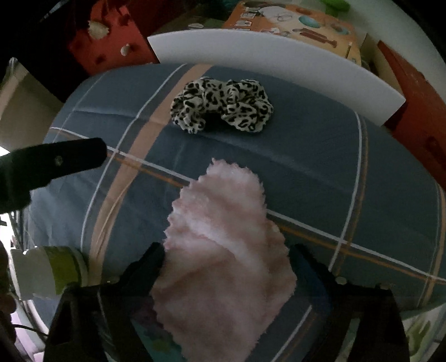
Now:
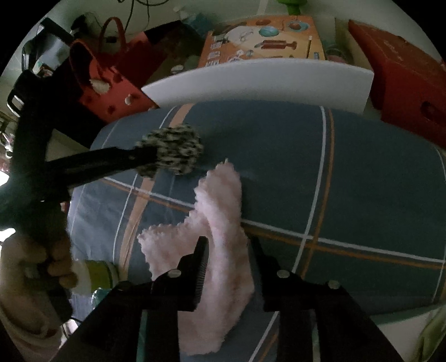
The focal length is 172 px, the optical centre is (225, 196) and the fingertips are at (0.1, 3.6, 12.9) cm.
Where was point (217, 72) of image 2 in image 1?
[246, 38]
